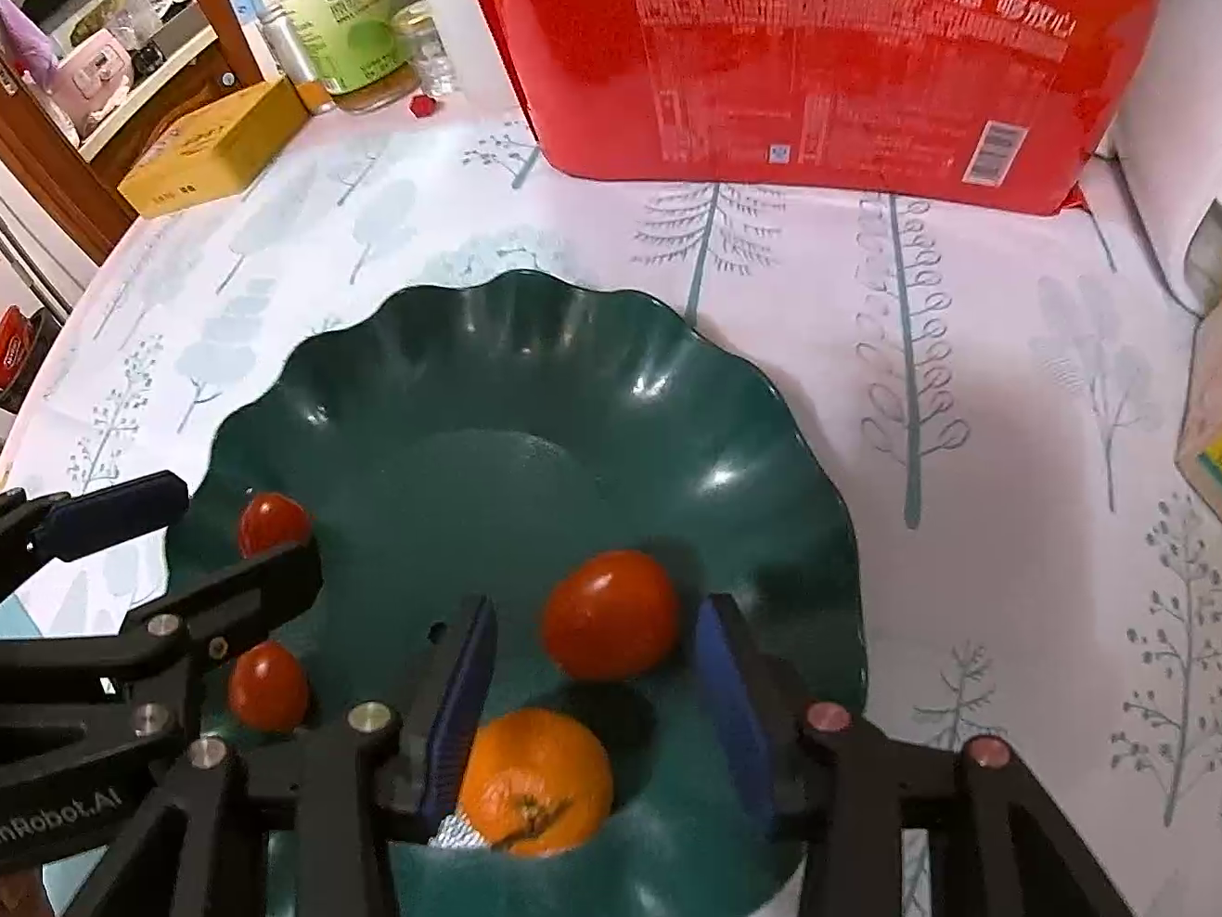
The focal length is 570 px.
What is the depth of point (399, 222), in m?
0.266
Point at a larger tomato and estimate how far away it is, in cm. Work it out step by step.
Position in the image: (611, 612)
Opposite edges: (556, 665), (669, 576)
Apparent span = √((669 - 556)² + (665 - 576)²) = 144 px
Real span ≈ 3.7 cm
Distance from the camera = focal length · real span / apparent span = 570 · 3.7 / 144 = 14.6 cm
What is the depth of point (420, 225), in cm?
26.1
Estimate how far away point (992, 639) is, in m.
0.139
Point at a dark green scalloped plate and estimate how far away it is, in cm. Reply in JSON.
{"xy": [500, 341], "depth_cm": 19.4}
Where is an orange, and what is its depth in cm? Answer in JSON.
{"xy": [535, 781], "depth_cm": 11.4}
